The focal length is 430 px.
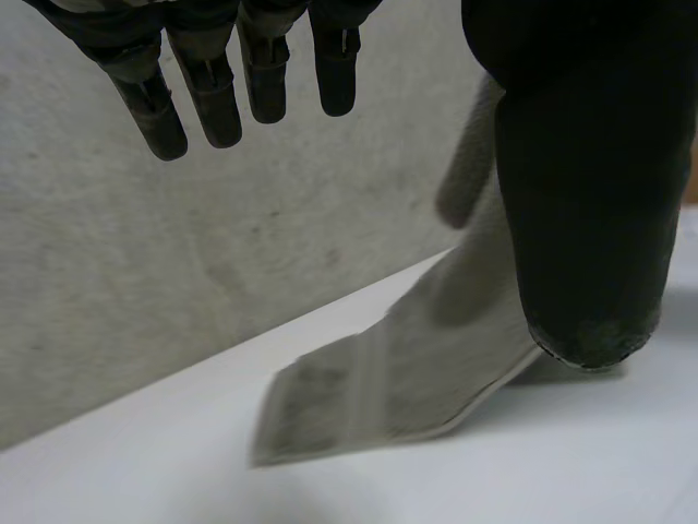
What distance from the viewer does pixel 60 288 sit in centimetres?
52.1

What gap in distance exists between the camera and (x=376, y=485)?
305 mm

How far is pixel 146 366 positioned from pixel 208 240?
19.0 centimetres

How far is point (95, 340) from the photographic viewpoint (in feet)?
1.78

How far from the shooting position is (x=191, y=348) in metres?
0.60

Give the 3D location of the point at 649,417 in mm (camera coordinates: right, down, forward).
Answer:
(220, 112, 311)

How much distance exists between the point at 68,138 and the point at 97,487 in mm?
402

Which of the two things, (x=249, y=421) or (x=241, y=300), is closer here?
(x=249, y=421)

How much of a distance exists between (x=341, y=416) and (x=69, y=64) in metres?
0.53

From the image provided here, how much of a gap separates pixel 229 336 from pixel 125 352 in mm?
137

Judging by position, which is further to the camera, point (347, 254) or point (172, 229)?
point (347, 254)

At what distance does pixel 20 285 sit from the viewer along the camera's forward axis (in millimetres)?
500

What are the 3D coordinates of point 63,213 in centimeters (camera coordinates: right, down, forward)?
(-35.2, -6.4, 52.1)

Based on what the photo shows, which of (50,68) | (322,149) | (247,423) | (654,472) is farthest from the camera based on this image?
(322,149)

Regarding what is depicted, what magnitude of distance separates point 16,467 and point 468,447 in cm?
47.2

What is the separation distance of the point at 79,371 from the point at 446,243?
649 millimetres

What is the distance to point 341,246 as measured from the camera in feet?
2.40

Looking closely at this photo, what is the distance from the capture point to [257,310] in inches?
25.74

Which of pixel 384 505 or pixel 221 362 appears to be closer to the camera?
pixel 384 505

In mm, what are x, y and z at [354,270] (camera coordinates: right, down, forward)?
(9, 8, 745)

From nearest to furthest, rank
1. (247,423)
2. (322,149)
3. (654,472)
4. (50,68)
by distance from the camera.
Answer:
(654,472)
(247,423)
(50,68)
(322,149)

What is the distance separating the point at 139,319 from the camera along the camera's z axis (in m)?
0.57

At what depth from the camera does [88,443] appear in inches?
18.41
